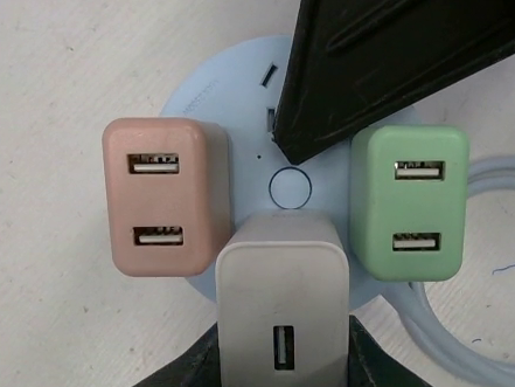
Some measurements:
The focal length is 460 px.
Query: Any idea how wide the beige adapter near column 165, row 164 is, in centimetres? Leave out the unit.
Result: 3.3
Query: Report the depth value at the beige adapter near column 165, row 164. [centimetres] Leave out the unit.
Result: 10.9
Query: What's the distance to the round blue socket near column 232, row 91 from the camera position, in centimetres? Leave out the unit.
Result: 15.2
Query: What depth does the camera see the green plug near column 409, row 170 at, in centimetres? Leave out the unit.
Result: 10.8
